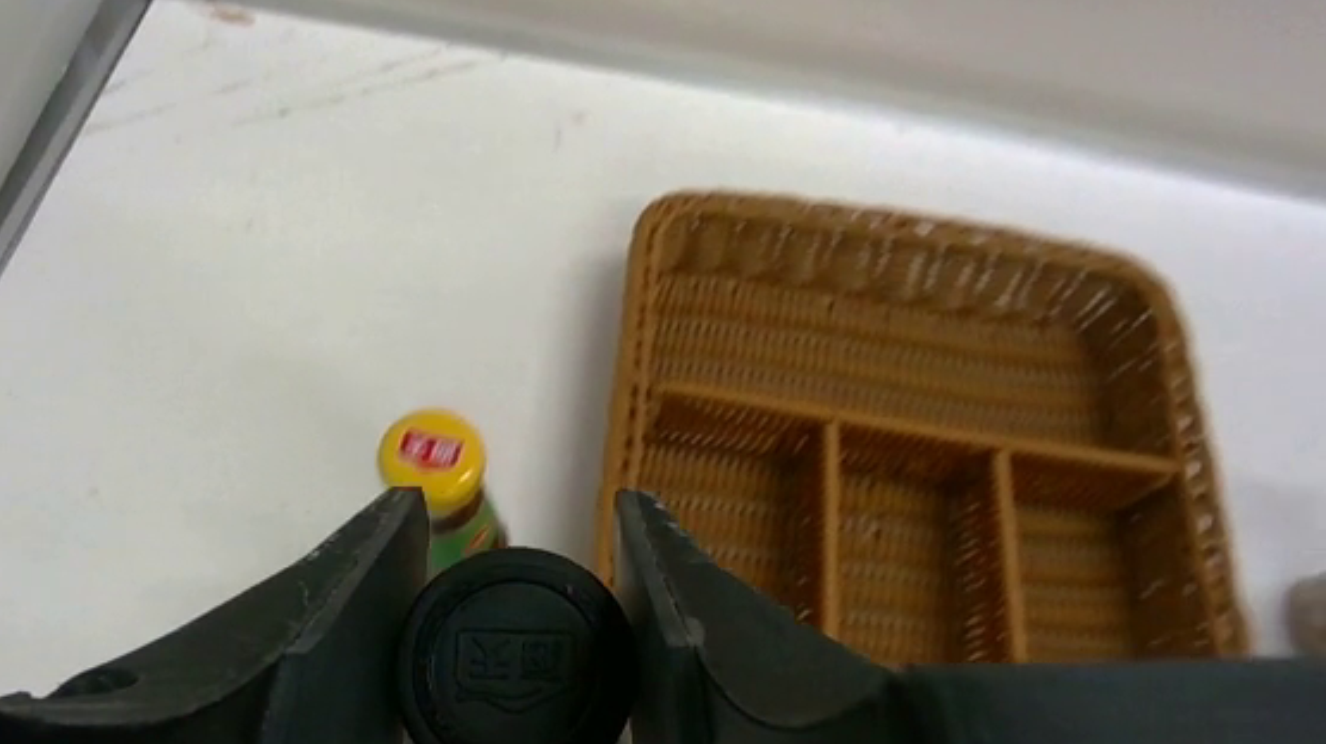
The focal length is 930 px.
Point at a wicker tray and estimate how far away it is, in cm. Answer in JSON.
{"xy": [955, 490], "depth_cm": 47.9}
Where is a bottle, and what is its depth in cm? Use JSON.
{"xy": [430, 449], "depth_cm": 28.6}
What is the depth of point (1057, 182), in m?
0.601
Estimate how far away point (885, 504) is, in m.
0.482
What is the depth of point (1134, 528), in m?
0.471
